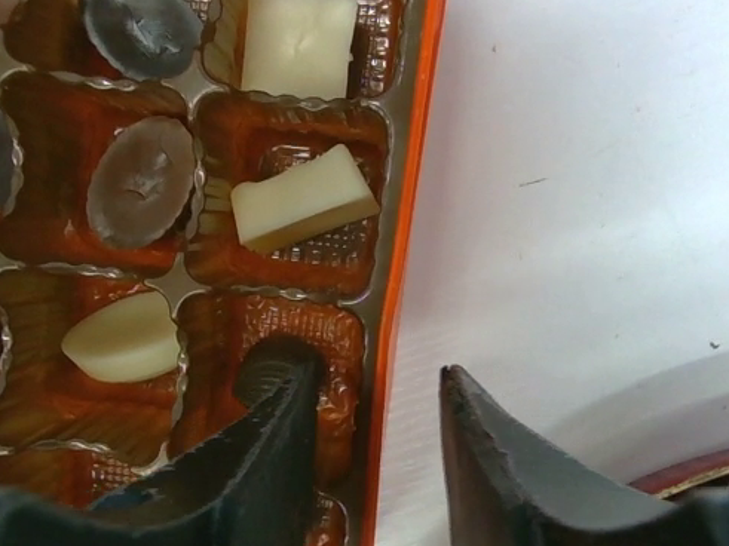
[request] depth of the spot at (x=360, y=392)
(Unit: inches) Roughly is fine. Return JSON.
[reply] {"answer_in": 5}
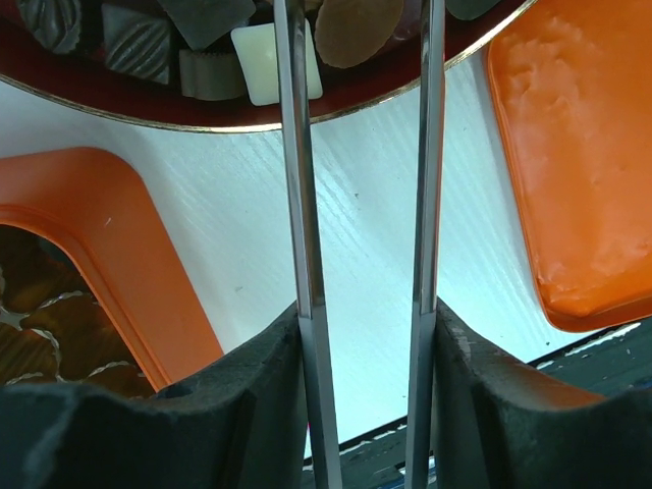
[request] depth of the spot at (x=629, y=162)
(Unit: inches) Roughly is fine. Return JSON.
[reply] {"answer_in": 7}
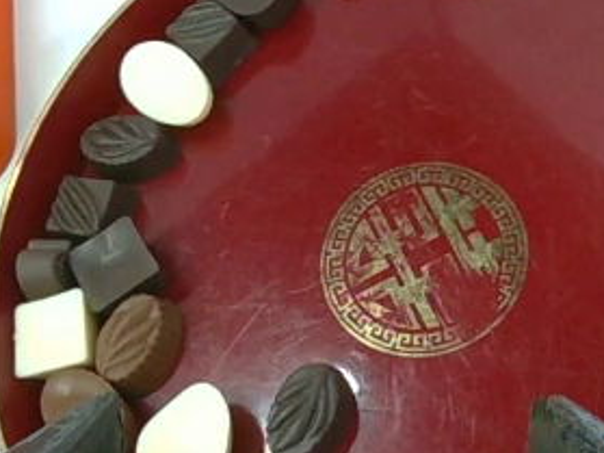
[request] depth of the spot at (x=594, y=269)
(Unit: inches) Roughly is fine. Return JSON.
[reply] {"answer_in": 12}
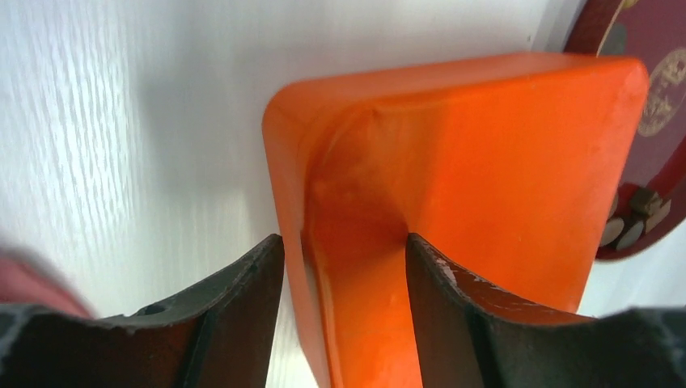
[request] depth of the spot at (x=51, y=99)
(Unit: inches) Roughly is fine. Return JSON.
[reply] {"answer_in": 5}
